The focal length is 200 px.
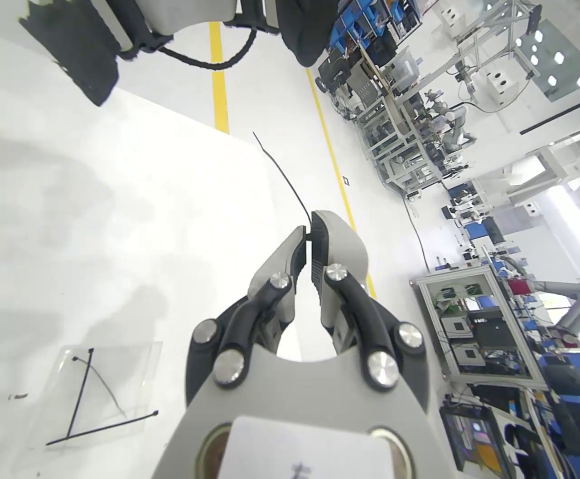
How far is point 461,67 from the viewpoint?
136.69 inches

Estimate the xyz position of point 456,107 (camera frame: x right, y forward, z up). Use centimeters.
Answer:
(228.7, 309.0, 178.9)

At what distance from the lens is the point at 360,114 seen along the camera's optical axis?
13.089 feet

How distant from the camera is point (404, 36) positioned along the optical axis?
15.300 feet

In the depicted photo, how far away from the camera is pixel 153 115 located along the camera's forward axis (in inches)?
16.66

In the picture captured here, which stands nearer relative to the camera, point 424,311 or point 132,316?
point 132,316

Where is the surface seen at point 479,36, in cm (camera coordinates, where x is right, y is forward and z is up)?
(277.6, 325.3, 304.1)

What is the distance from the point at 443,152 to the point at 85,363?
14.747 feet

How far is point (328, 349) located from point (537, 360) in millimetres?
2476

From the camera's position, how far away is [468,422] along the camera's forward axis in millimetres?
2025

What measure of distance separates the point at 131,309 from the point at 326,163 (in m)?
2.427

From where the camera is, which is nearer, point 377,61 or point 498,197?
point 377,61

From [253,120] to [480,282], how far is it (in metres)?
3.132

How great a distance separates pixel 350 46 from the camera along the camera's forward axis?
4425 millimetres

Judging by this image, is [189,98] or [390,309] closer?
[189,98]

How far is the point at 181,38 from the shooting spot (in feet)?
5.192

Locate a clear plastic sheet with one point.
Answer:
(131, 376)

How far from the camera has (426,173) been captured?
4.310 m
